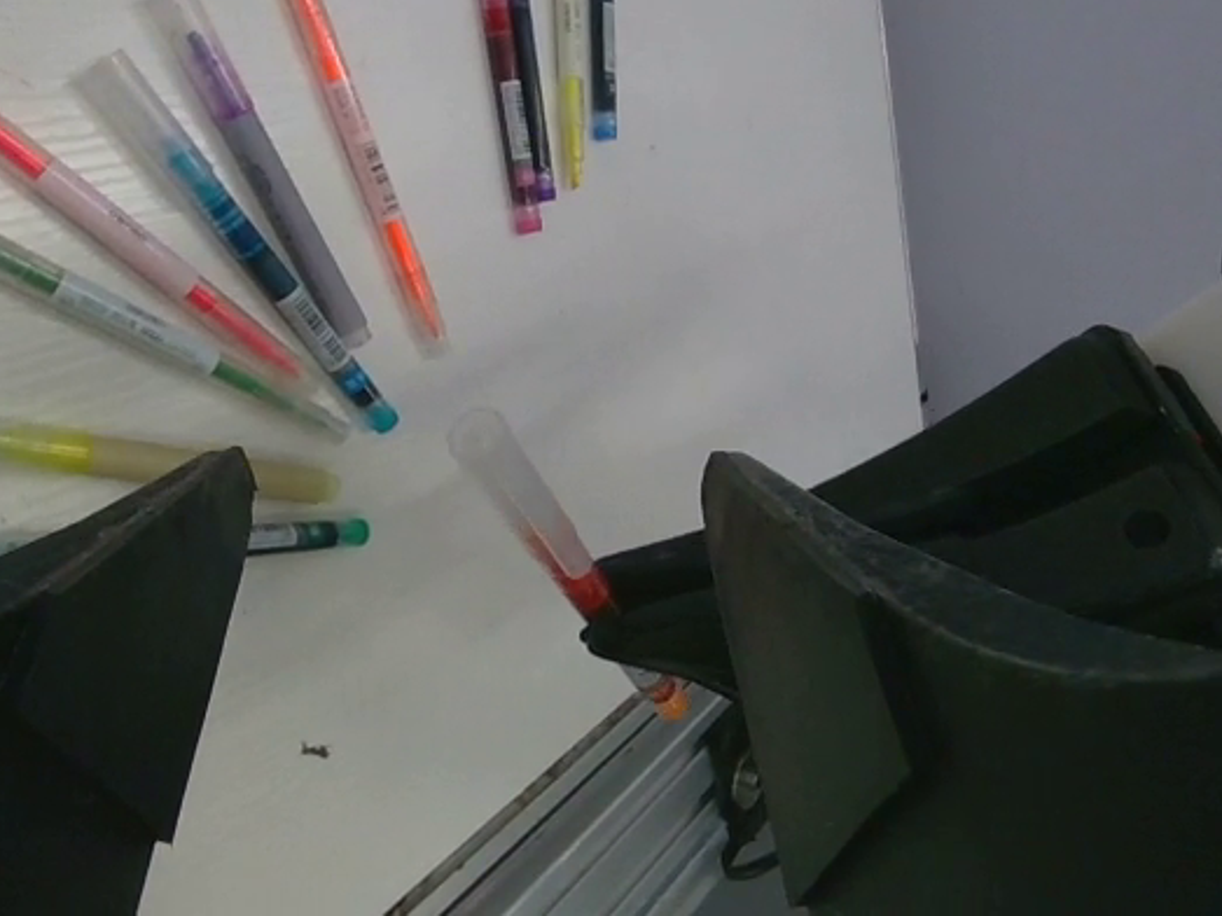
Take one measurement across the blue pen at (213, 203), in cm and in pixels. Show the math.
Physical span ≈ 13.9 cm
Edges: (95, 64), (396, 419)
Apparent span = √((396 - 95)² + (419 - 64)²) = 465 px
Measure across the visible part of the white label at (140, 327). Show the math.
Physical span ≈ 4.6 cm
Edges: (59, 287), (216, 365)
Apparent span = √((216 - 59)² + (365 - 287)²) = 175 px
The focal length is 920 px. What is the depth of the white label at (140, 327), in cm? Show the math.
Distance from the camera = focal length × physical span / apparent span = 920 × 4.6 / 175 = 24.2 cm
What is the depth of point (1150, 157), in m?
0.59
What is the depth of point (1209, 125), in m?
0.56
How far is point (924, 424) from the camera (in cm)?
71.4
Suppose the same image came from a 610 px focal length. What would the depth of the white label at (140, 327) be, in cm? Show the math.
Distance from the camera = focal length × physical span / apparent span = 610 × 4.6 / 175 = 16.0 cm
